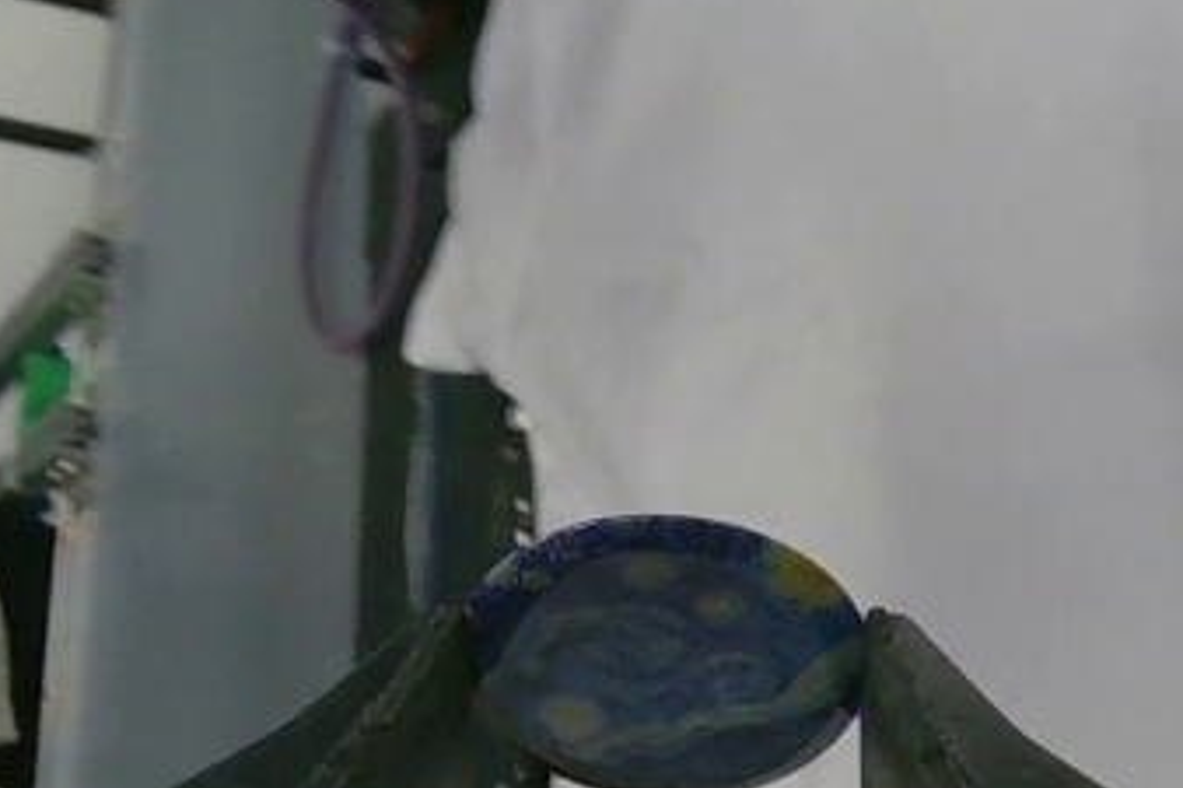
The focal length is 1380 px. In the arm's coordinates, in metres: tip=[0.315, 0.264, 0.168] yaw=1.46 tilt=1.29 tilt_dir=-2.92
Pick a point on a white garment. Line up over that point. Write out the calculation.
White garment: at (1142, 152)
Where the gripper would land: (664, 647)
Offset right in the image: about -0.026 m, after correcting for the viewing angle (in raw pixels, the point is right of the landing spot)
Offset up in the image: about 0.123 m
Image right, in the arm's axes = (cos(yaw), sin(yaw)) = (cos(1.46), sin(1.46)) = (0.111, 0.994)
Image up, in the arm's axes = (-sin(yaw), cos(yaw)) = (-0.994, 0.111)
Move = offset right * image right + offset up * image up = -0.026 * (0.111, 0.994) + 0.123 * (-0.994, 0.111) = (-0.125, -0.012) m
Goal = tip + move = (0.315, 0.264) + (-0.125, -0.012) = (0.190, 0.252) m
Length of the move = sqrt((-0.125)^2 + (-0.012)^2) = 0.126 m
Already lined up (within 0.02 m)? 0.126 >= 0.02, so no
